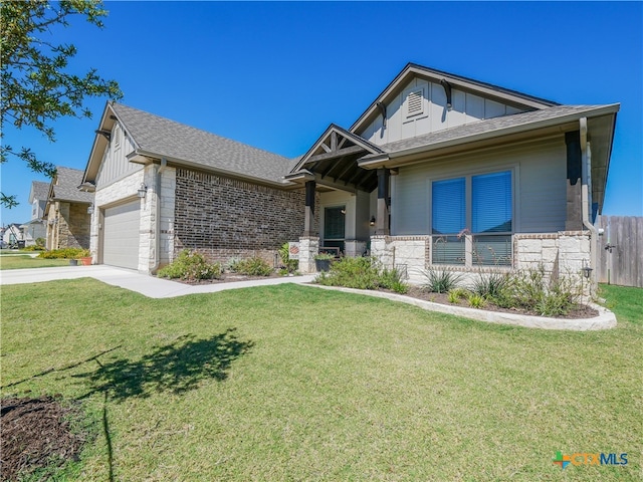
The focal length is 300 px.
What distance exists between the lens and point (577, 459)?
2180mm

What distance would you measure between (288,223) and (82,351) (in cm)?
1088

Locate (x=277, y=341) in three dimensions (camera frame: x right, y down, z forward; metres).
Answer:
(-0.64, 1.47, 4.31)

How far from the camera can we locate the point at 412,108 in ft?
35.2

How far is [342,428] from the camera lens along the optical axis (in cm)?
247

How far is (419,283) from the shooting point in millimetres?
8383

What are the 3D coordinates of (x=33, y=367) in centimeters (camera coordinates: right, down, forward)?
(-343, 150, 352)

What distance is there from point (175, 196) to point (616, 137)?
13.6 m

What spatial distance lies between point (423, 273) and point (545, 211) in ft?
11.2

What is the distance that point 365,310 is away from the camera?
5.83 meters

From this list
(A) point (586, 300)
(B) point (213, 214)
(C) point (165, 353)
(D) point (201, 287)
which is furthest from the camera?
(B) point (213, 214)

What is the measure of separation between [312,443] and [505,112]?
34.3ft

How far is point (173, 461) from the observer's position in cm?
209

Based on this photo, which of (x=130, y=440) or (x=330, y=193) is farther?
(x=330, y=193)

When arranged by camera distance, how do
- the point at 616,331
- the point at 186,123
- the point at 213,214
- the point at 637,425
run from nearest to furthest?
the point at 637,425
the point at 616,331
the point at 213,214
the point at 186,123

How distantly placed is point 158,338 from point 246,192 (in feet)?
29.9

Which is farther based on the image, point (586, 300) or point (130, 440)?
point (586, 300)

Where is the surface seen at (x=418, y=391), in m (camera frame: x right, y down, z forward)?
(1.00, 1.55, 3.05)

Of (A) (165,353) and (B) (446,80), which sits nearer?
(A) (165,353)

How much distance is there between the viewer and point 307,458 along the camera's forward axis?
213cm

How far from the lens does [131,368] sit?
3520mm

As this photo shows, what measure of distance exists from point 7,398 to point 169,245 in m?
8.01

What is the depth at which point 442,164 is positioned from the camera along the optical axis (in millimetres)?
9156
